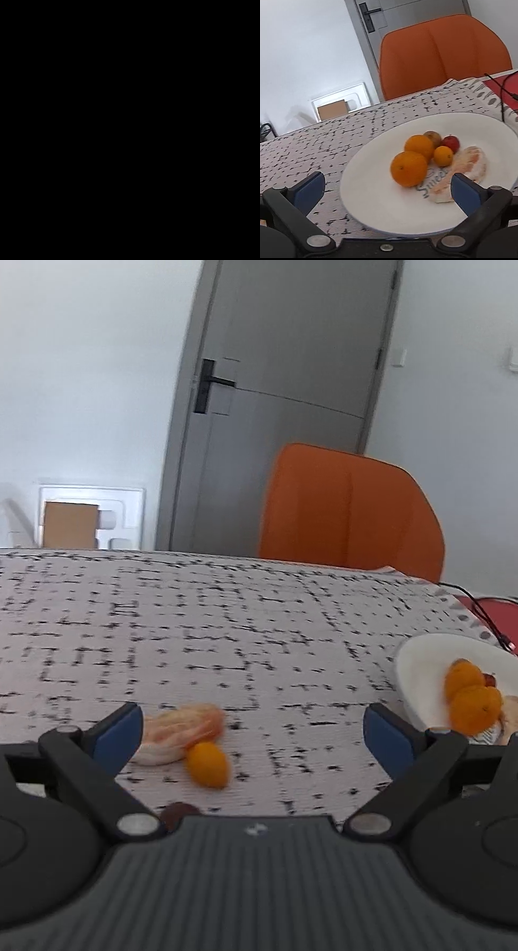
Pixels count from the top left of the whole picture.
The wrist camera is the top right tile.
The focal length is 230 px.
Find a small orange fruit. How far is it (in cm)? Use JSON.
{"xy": [443, 155], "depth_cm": 26.2}
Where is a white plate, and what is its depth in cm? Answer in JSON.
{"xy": [487, 129], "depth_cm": 26.7}
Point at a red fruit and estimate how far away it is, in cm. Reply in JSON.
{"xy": [451, 143], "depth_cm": 28.0}
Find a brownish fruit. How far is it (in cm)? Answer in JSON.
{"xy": [433, 136], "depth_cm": 29.4}
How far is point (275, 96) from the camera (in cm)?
181.1
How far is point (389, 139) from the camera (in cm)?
32.2
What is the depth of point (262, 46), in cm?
163.5
